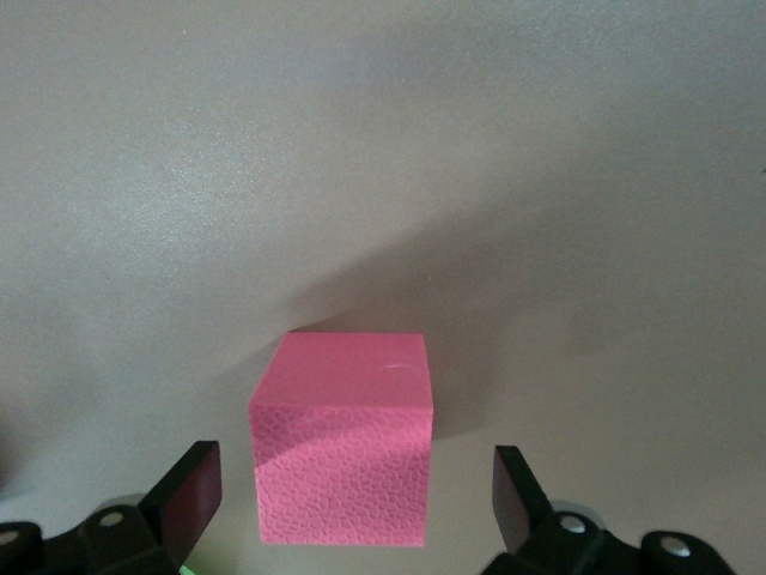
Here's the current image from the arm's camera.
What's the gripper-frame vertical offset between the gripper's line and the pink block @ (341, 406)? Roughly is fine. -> Approximately 1 inch up.
